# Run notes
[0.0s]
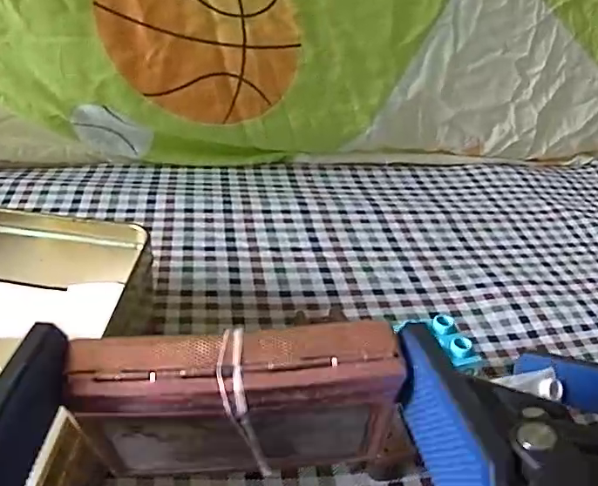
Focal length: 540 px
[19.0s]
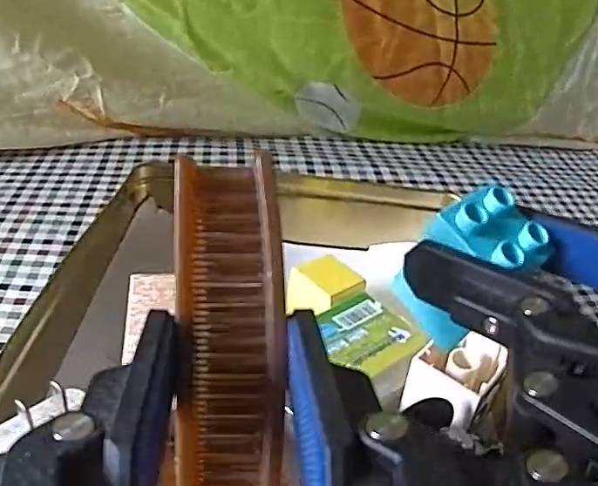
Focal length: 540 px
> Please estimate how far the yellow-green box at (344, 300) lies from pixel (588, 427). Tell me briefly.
Close to 0.168 m.
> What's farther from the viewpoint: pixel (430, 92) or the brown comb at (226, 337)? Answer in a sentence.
It would be pixel (430, 92).
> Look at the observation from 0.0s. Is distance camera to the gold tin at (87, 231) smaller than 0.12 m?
Nope
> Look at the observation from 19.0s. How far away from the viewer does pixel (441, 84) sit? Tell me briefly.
Somewhere near 0.440 m.
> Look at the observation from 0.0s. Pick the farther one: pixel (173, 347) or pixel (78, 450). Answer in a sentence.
Pixel (78, 450) is more distant.
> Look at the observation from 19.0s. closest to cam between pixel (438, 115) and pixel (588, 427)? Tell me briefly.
Pixel (588, 427).
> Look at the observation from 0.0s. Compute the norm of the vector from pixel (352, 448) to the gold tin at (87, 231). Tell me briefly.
About 0.181 m, straight-line.
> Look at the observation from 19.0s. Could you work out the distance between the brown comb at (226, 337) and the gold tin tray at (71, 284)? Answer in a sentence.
It's about 0.138 m.
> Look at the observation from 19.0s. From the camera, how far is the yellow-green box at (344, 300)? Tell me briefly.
Maybe 0.247 m.
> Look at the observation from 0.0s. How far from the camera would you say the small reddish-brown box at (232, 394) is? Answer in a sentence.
The small reddish-brown box at (232, 394) sits about 0.103 m away.
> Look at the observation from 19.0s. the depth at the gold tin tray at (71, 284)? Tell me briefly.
0.225 m.
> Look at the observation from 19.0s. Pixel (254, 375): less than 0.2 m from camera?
Yep
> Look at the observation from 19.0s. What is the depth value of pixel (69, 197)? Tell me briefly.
Depth: 0.359 m.
